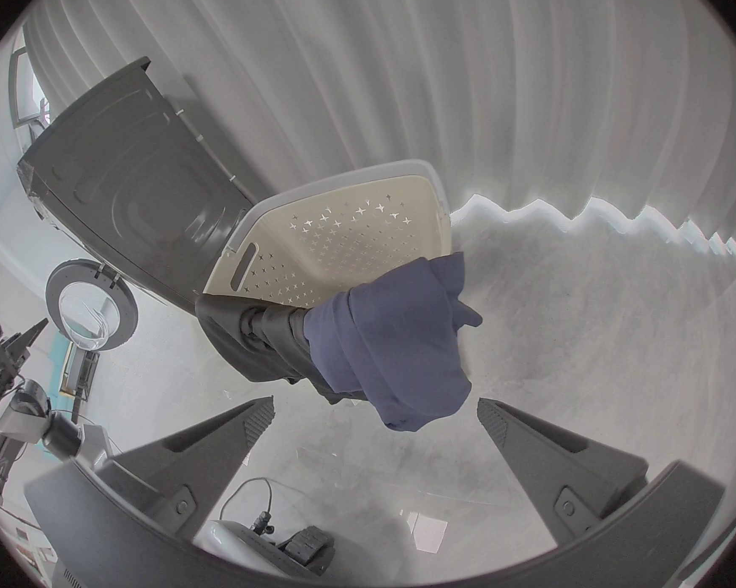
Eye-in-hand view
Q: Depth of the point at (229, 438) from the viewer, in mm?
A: Around 63 millimetres.
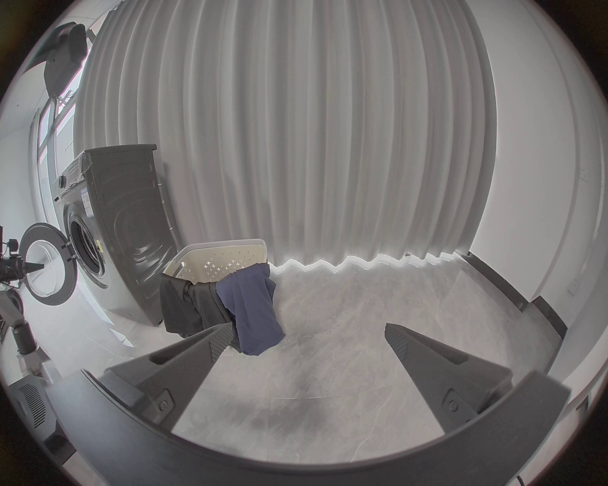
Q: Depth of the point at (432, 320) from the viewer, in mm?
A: Around 663 millimetres.
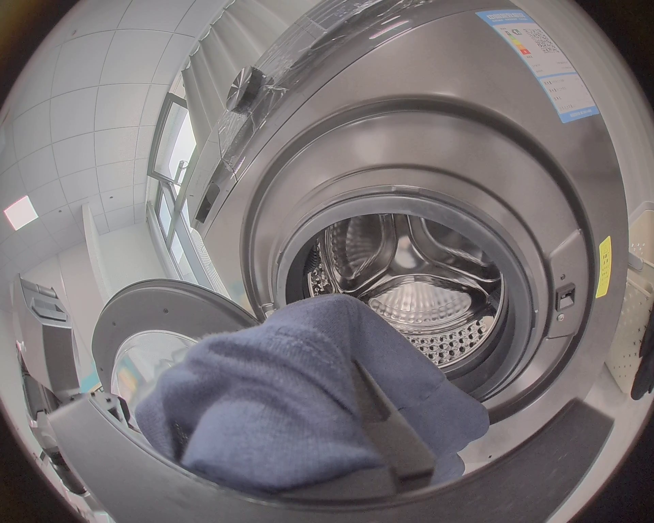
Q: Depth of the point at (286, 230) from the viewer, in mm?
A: Around 206 millimetres.
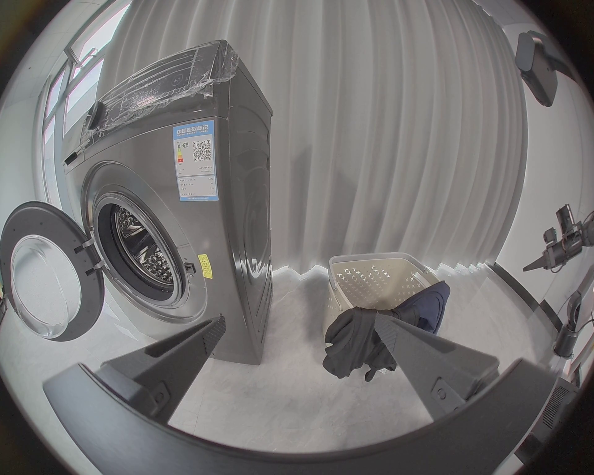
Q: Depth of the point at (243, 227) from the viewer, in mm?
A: Around 294 millimetres.
